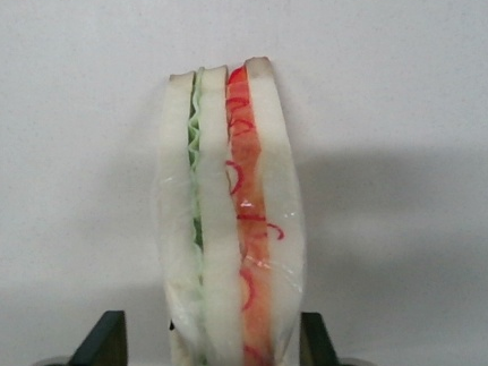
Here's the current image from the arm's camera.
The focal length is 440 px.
how far do my fingers have to go to hit the tray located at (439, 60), each way
(Unit: mm)
101 millimetres right, 103 millimetres up, 55 millimetres forward.
